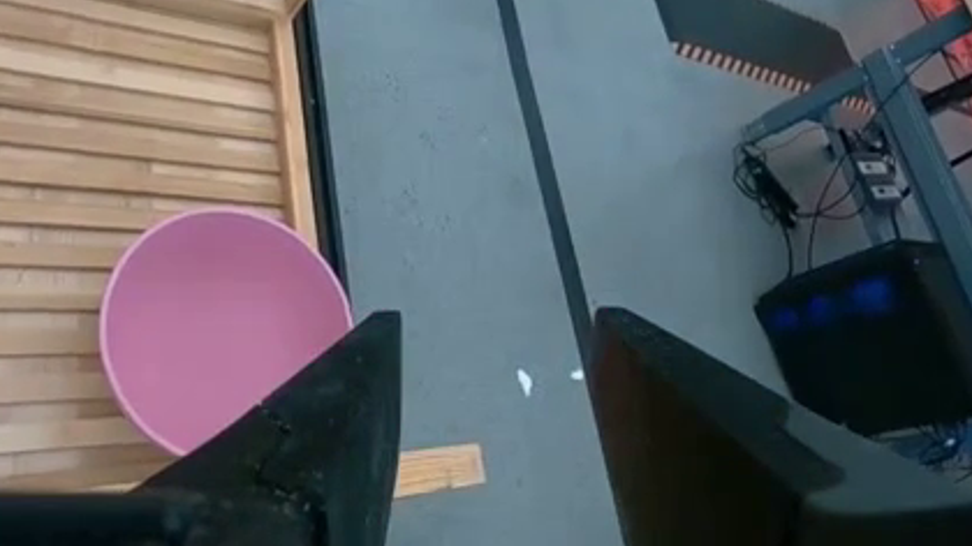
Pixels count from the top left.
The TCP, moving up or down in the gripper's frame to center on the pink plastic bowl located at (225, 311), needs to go 17.2cm down.
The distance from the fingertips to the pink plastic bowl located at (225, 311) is 39.7cm.
